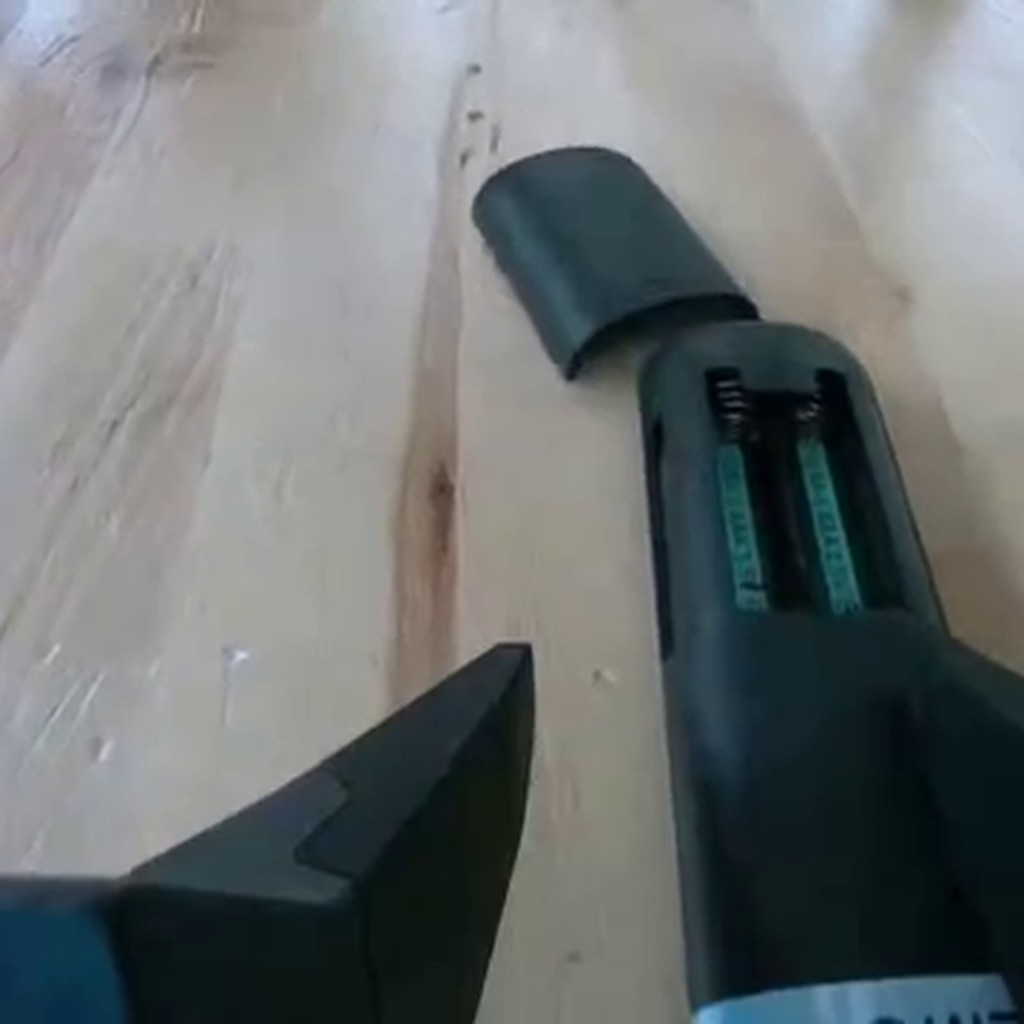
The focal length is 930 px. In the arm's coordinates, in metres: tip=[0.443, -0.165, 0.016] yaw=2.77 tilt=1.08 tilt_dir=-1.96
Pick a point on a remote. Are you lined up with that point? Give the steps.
Remote: at (789, 655)
Spot straight below the gripper: (721, 690)
Offset right in the picture ≈ 0.009 m
Offset up in the picture ≈ 0.005 m
Picture right, in the arm's axes = (cos(yaw), sin(yaw)) = (cos(2.77), sin(2.77)) = (-0.932, 0.363)
Picture up, in the arm's axes = (-sin(yaw), cos(yaw)) = (-0.363, -0.932)
Move = offset right × picture right + offset up × picture up = 0.009 × (-0.932, 0.363) + 0.005 × (-0.363, -0.932) = (-0.010, -0.001) m
Target = tip + move = (0.443, -0.165) + (-0.010, -0.001) = (0.433, -0.166) m
Length of the move = √((-0.010)² + (-0.001)²) = 0.010 m
Lined up (within 0.02 m)? 0.010 < 0.02, so yes
